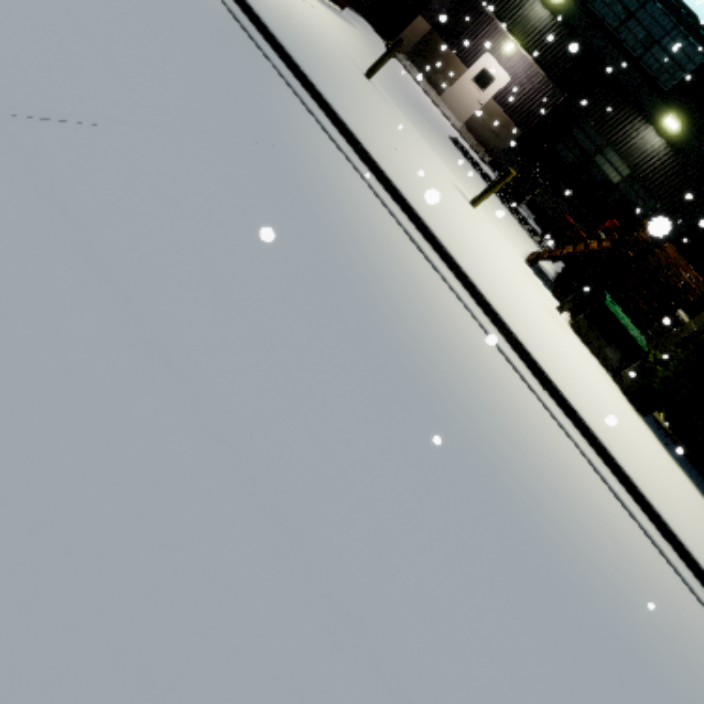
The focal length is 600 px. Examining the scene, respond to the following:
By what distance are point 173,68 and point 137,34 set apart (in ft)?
1.72

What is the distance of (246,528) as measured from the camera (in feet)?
11.8

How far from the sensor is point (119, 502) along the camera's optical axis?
3.06 meters

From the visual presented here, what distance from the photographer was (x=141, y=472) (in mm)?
3263

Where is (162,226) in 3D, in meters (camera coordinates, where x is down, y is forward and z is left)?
(-1.02, 4.68, 1.53)

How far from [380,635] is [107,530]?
1921 mm

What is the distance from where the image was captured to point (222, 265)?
5018 millimetres

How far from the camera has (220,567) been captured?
131 inches

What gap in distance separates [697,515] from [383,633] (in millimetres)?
9881

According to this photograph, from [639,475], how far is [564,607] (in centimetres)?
491

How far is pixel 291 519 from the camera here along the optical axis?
3.95 meters

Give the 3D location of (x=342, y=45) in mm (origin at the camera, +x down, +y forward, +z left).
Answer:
(-7615, 14239, 248)

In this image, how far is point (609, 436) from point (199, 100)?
823cm

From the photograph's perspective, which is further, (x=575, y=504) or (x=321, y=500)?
(x=575, y=504)

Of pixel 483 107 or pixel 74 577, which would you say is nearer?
pixel 74 577

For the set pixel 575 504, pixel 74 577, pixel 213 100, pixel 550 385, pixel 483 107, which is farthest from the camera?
pixel 483 107

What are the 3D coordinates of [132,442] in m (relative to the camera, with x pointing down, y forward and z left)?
(0.49, 3.33, 1.22)

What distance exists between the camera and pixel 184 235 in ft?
15.8

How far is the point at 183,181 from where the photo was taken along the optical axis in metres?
5.31

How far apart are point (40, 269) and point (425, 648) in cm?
346

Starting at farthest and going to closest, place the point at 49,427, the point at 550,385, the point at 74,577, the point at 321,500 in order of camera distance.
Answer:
the point at 550,385 > the point at 321,500 > the point at 49,427 > the point at 74,577

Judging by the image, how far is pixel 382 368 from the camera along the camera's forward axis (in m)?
6.15
